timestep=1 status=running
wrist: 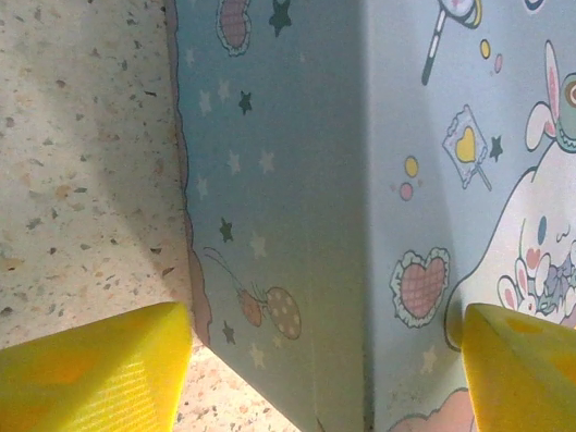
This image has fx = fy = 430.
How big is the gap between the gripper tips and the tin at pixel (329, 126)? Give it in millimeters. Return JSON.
{"value_mm": 48}
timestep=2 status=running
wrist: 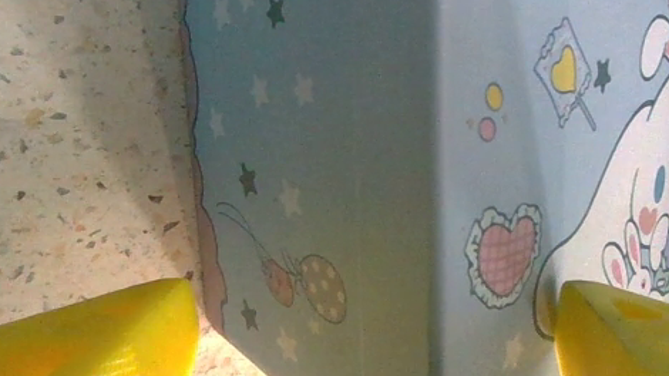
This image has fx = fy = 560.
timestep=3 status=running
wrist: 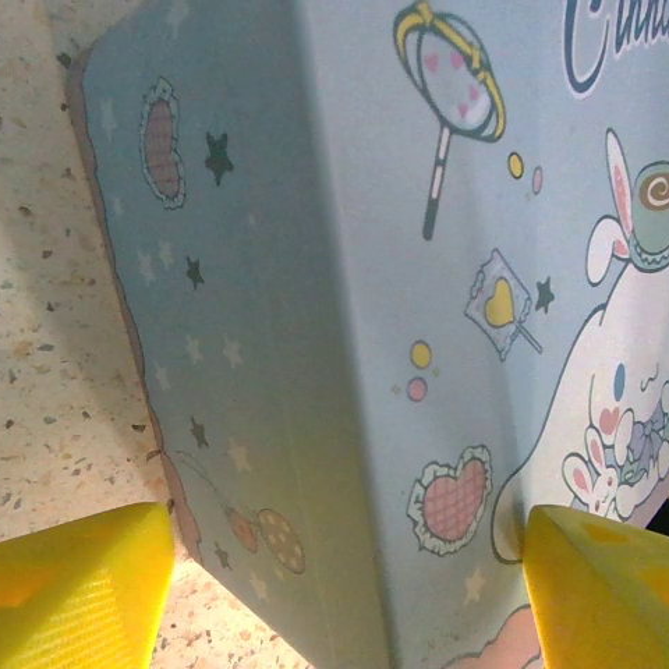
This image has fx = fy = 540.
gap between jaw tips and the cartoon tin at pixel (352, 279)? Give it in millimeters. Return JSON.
{"value_mm": 53}
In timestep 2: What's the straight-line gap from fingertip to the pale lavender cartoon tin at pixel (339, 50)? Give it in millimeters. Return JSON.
{"value_mm": 46}
